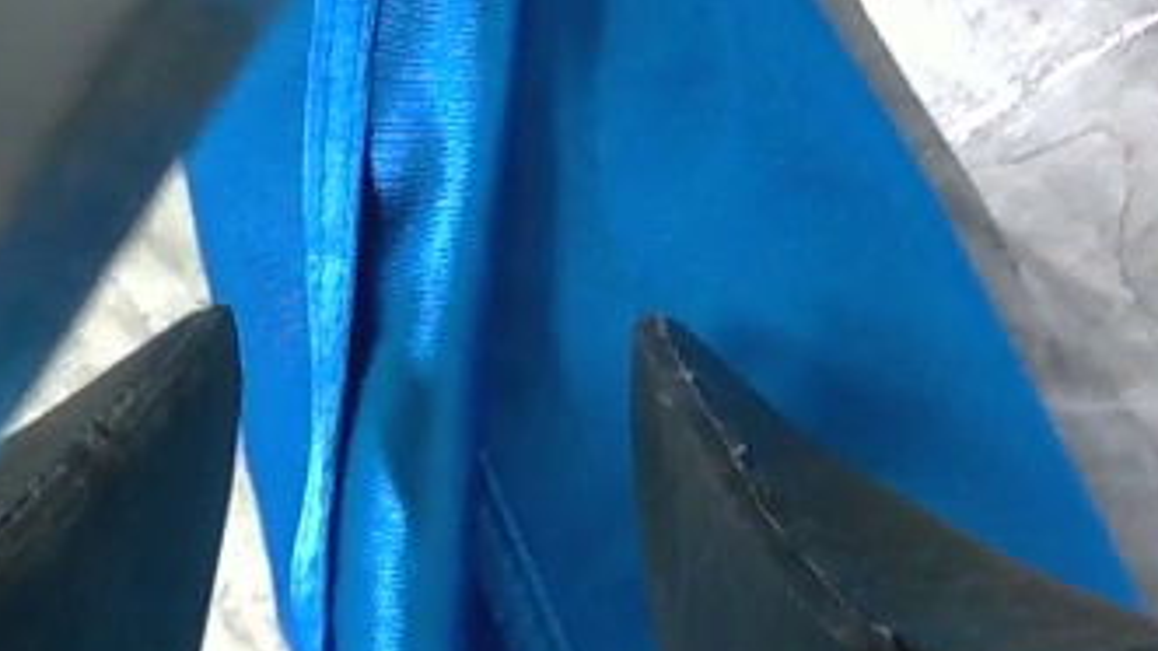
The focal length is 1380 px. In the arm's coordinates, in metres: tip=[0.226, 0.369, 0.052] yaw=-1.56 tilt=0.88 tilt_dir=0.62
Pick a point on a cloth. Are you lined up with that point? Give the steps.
Cloth: pixel (554, 110)
Where the gripper would land if lowered vertically: (548, 275)
Error right in the image ≈ -0.001 m
Error up in the image ≈ 0.020 m
Image right, in the arm's axes = (cos(yaw), sin(yaw)) = (cos(-1.56), sin(-1.56)) = (0.011, -1.000)
Image up, in the arm's axes = (-sin(yaw), cos(yaw)) = (1.000, 0.011)
Move = error right × image right + error up × image up = -0.001 × (0.011, -1.000) + 0.020 × (1.000, 0.011) = (0.020, 0.001) m
Target = tip + move = (0.226, 0.369) + (0.020, 0.001) = (0.246, 0.370) m
Length of the move = √(0.020² + 0.001²) = 0.02002 m
Lined up (within 0.02 m)? 0.02002 ≥ 0.02, so no
